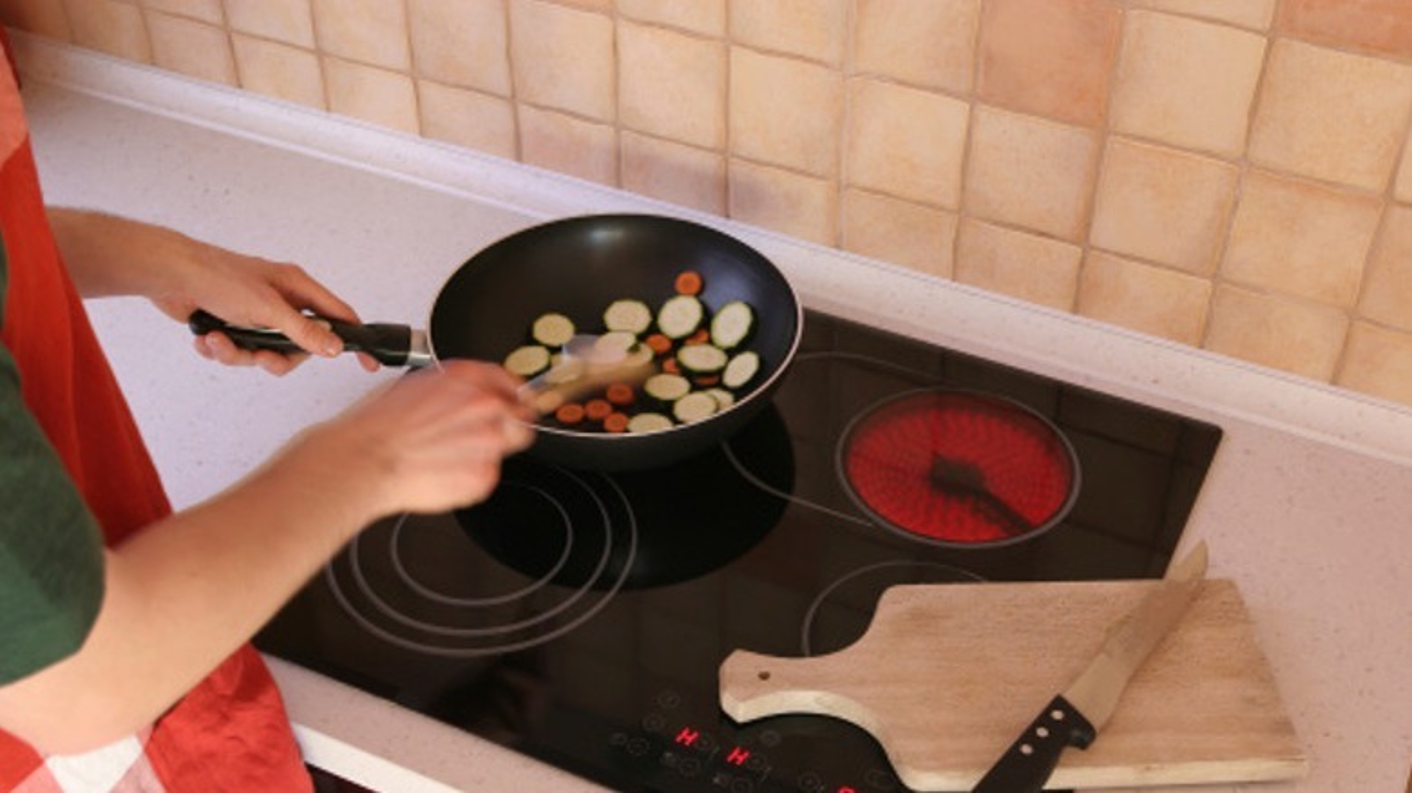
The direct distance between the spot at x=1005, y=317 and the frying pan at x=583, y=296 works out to 0.3 m.
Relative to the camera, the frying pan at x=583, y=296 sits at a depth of 1.9 m.
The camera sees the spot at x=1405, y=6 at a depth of 1.6 m.
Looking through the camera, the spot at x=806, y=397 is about 1.8 m away.
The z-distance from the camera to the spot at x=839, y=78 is 1.8 m.
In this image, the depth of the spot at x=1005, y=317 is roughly 1.9 m.
